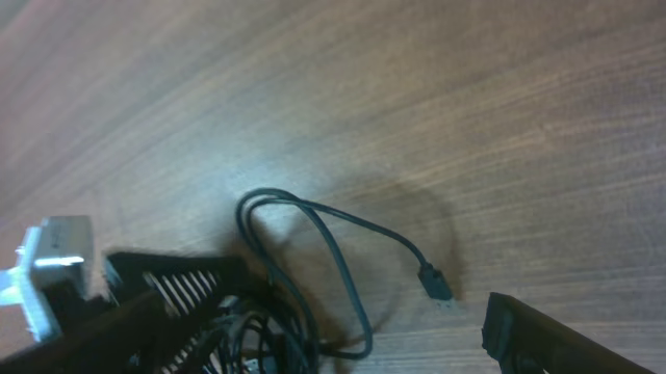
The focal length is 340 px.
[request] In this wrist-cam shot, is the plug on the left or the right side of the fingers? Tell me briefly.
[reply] Aligning the TCP with the plug requires a shift to the right.
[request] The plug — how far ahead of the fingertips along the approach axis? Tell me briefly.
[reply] Along the gripper's pointing direction, the plug lies ahead of the fingertips by 7.7 centimeters.
